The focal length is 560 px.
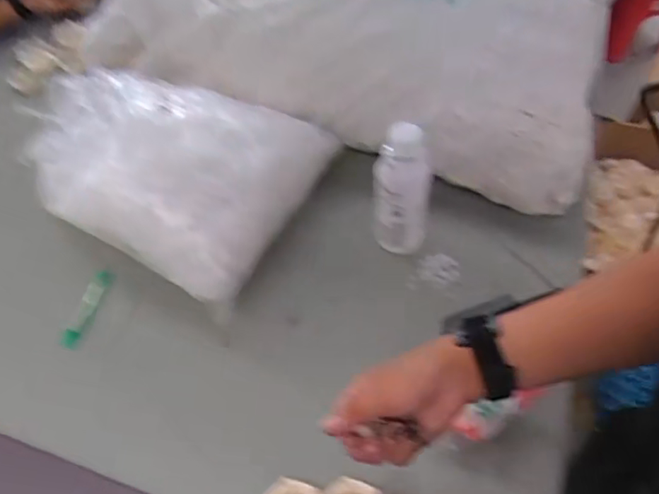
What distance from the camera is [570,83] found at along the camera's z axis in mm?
851

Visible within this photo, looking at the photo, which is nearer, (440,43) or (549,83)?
(440,43)

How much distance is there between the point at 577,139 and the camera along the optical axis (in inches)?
29.60

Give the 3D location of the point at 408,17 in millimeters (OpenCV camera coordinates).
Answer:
(108, -314, 747)

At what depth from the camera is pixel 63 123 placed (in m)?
0.905

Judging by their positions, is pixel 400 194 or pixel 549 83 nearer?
pixel 400 194

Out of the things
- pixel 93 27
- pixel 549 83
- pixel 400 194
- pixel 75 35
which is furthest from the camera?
pixel 75 35

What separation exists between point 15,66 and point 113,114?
18.05 inches

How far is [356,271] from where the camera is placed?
766 mm

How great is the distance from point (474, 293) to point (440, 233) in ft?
0.327

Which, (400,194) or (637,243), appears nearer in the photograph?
(400,194)

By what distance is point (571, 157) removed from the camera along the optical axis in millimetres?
754

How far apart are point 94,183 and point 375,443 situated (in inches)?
20.62

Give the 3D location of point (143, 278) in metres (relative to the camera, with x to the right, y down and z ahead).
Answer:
(-0.254, 0.043, 0.778)

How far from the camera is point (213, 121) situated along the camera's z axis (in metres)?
0.772

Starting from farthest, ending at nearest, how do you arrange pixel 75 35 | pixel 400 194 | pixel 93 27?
pixel 75 35
pixel 93 27
pixel 400 194

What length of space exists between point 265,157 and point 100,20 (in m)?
0.435

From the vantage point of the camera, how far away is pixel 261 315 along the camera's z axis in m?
0.730

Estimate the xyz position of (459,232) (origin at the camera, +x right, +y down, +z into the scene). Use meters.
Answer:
(0.185, -0.020, 0.786)

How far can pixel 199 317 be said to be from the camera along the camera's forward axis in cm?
72.6

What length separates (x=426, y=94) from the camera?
790 mm

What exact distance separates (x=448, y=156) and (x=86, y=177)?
1.641 feet

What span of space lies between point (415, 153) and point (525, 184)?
0.192 m
